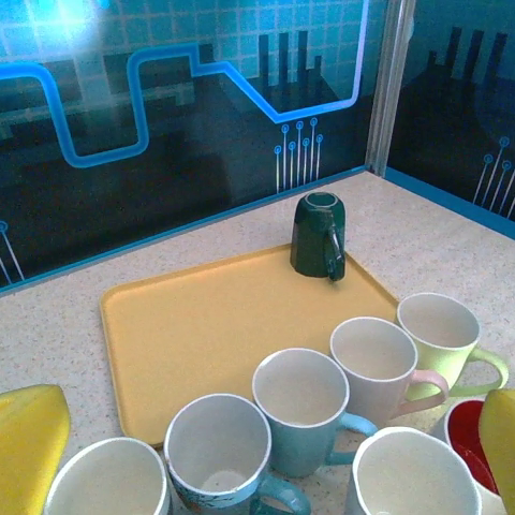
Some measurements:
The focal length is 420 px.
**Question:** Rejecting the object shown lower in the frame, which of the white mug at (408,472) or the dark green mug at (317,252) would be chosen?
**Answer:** the dark green mug

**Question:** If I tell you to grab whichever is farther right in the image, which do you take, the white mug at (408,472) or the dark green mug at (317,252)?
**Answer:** the white mug

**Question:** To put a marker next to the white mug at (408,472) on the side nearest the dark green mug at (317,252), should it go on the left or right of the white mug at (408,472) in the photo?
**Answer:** left

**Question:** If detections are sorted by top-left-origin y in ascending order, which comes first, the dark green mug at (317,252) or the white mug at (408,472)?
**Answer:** the dark green mug

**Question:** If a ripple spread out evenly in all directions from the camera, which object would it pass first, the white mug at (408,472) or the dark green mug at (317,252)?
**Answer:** the white mug

